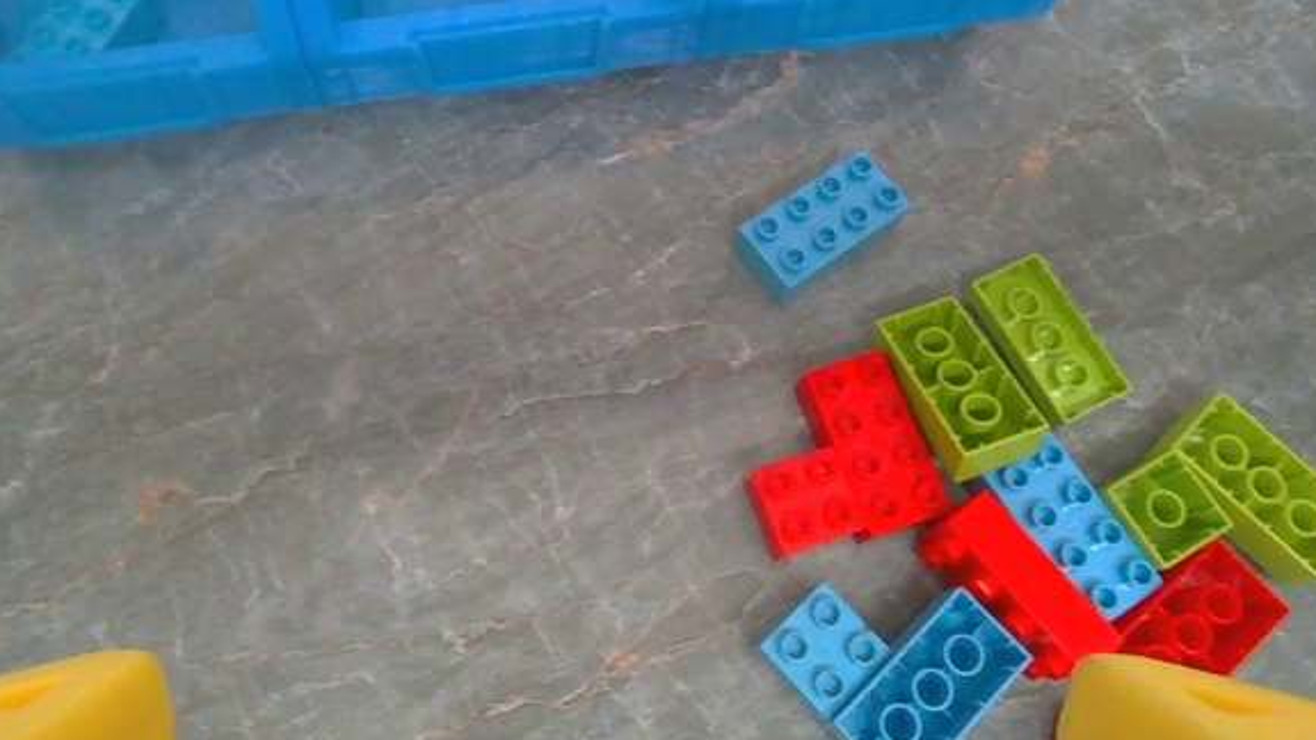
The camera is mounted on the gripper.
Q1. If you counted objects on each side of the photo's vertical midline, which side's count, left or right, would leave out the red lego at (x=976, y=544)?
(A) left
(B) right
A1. A

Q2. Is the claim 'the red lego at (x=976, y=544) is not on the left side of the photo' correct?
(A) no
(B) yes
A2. B

